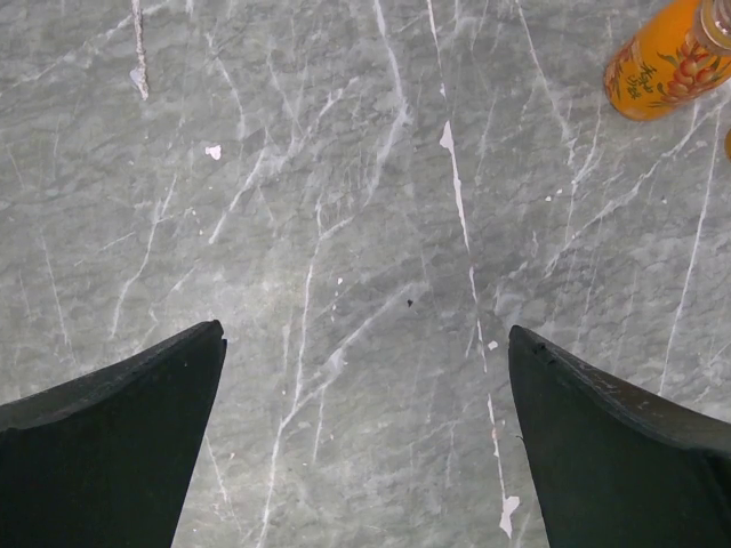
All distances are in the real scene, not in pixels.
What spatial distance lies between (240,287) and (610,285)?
0.287 m

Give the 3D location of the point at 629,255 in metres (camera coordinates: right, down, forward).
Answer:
(0.209, -0.015, 0.379)

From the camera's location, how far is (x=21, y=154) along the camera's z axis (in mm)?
379

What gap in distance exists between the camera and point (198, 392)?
0.134 meters

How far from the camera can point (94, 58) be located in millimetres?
379

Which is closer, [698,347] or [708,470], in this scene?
[708,470]

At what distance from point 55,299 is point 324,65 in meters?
0.271

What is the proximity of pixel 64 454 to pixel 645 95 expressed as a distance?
39.1cm

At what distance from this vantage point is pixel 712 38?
0.280 m

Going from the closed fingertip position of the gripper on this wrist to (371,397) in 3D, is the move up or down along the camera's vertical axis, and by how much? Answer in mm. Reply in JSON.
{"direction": "down", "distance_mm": 77}

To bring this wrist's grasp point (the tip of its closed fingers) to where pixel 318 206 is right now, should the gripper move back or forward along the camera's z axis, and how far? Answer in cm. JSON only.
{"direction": "forward", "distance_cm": 22.9}

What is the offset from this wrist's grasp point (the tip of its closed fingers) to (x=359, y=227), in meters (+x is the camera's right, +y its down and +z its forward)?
(-0.004, -0.054, 0.229)

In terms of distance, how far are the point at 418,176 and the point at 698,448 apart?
0.332 metres

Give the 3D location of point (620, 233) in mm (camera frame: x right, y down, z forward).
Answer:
(201, -32, 379)

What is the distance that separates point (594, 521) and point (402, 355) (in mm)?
295

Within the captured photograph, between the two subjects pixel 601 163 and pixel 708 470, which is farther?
pixel 601 163

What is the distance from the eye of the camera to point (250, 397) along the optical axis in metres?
0.379

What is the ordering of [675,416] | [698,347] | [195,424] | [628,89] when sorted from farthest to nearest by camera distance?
[698,347] → [628,89] → [195,424] → [675,416]

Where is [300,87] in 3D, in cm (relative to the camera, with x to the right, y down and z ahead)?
(-4.9, -14.3, 37.9)

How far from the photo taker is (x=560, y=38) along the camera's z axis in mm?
379

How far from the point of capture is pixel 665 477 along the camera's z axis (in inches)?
2.49

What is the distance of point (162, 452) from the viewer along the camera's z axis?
113 mm

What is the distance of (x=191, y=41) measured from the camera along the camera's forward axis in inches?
14.91

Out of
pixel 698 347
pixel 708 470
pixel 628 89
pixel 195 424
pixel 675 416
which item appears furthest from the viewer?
pixel 698 347

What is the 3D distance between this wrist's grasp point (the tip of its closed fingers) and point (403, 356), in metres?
0.236

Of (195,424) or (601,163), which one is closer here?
(195,424)
